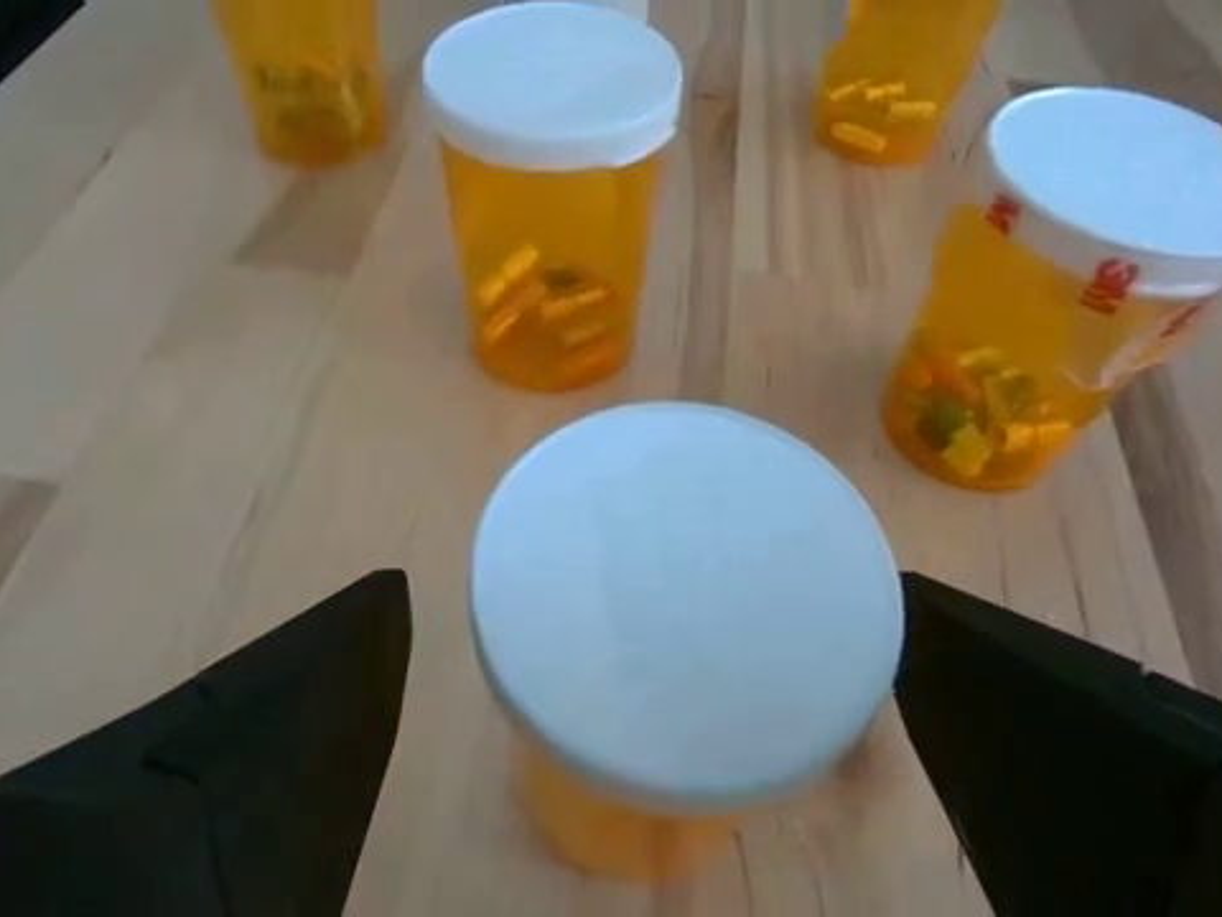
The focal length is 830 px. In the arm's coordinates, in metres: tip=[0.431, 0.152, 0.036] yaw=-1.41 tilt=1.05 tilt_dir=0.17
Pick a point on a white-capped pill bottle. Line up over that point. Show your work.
White-capped pill bottle: at (681, 632)
Going straight down, the gripper lands at: (660, 602)
Error right in the image ≈ 0.000 m
Error up in the image ≈ -0.016 m
Image right, in the arm's axes = (cos(yaw), sin(yaw)) = (cos(-1.41), sin(-1.41)) = (0.160, -0.987)
Image up, in the arm's axes = (-sin(yaw), cos(yaw)) = (0.987, 0.160)
Move = error right × image right + error up × image up = 0.000 × (0.160, -0.987) + (-0.016) × (0.987, 0.160) = (-0.016, -0.003) m
Target = tip + move = (0.431, 0.152) + (-0.016, -0.003) = (0.415, 0.149) m
Length of the move = √((-0.016)² + (-0.003)²) = 0.016 m
Already lined up (within 0.02 m)? 0.016 < 0.02, so yes
